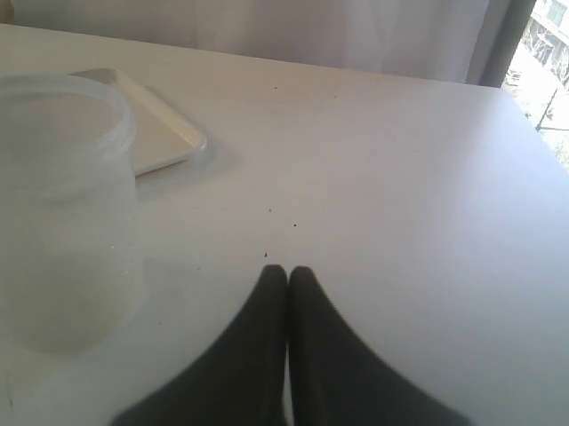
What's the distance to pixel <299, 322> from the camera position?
8.6 centimetres from the camera.

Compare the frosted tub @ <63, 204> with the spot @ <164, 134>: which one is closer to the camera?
That would be the frosted tub.

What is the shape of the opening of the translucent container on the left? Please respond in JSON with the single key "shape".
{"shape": "round"}

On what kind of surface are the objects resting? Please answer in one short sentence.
The objects are resting on a smooth, light-coloured, flat surface.

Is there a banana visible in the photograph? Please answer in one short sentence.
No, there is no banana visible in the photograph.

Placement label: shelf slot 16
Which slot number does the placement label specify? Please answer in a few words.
Shelf slot 16

